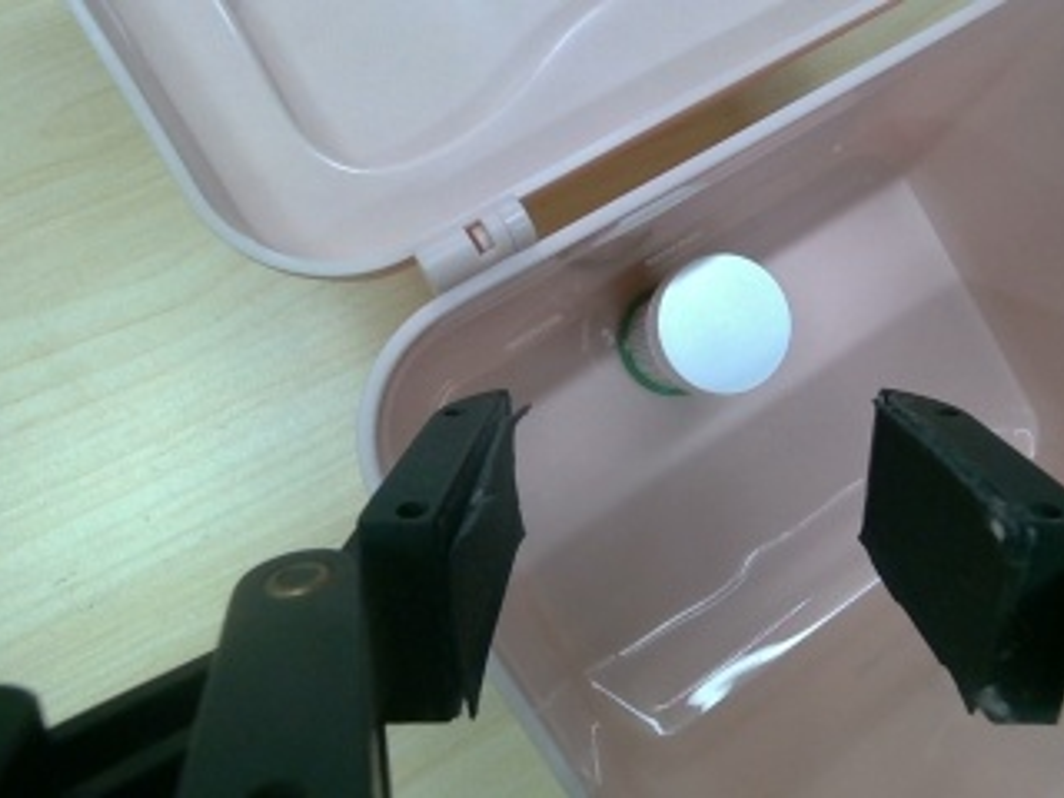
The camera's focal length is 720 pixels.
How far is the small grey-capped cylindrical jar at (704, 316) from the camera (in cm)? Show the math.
True size ≈ 3.8 cm
Edges: (704, 257), (704, 394)
Size in pixels = 394 − 257 = 137 px
Depth = focal length × true size ÷ size in pixels = 720 × 3.8 ÷ 137 = 20.0 cm
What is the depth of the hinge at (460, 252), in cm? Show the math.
True size ≈ 1.9 cm
Edges: (423, 272), (526, 218)
Size in pixels = √((526 − 423)² + (272 − 218)²) = 116 px
Depth = focal length × true size ÷ size in pixels = 720 × 1.9 ÷ 116 = 11.8 cm
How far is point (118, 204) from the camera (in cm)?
22.2
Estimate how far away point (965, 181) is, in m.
0.258
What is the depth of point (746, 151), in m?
0.134
